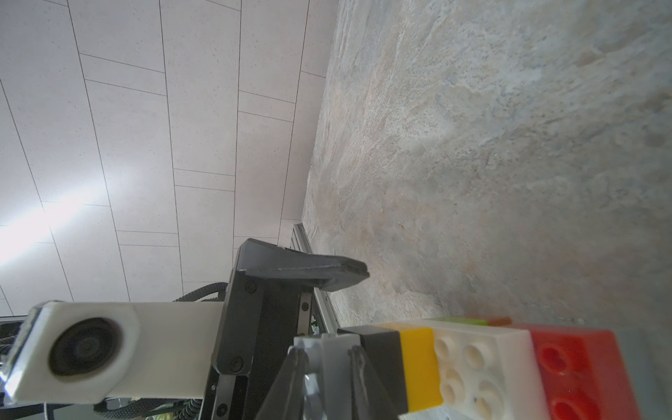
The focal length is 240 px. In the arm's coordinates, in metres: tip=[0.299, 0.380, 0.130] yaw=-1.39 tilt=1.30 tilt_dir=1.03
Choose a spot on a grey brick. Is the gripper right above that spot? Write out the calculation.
Grey brick: pixel (324, 342)
Where the gripper would land: (517, 337)
Offset right in the picture ≈ -0.009 m
Offset up in the picture ≈ 0.004 m
Picture right, in the arm's axes = (cos(yaw), sin(yaw)) = (cos(-1.39), sin(-1.39)) = (0.180, -0.984)
Picture up, in the arm's axes = (-sin(yaw), cos(yaw)) = (0.984, 0.180)
Move = offset right * picture right + offset up * picture up = -0.009 * (0.180, -0.984) + 0.004 * (0.984, 0.180) = (0.002, 0.010) m
Target = tip + move = (0.299, 0.380) + (0.002, 0.010) = (0.301, 0.390) m
Distance to move = sqrt(0.002^2 + 0.010^2) = 0.010 m
Lined up (within 0.02 m)? 0.010 < 0.02, so yes
